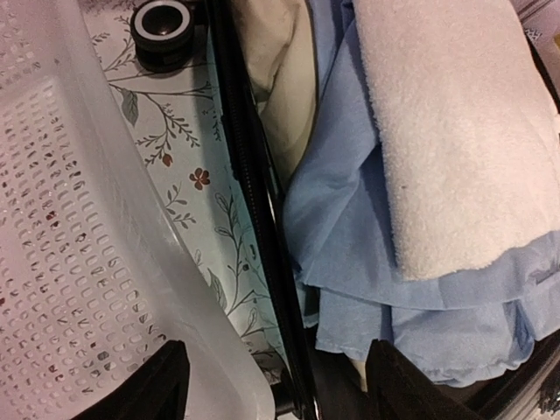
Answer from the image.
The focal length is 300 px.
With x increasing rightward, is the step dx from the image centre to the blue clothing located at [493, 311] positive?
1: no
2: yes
2
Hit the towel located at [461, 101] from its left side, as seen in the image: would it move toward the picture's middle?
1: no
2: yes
1
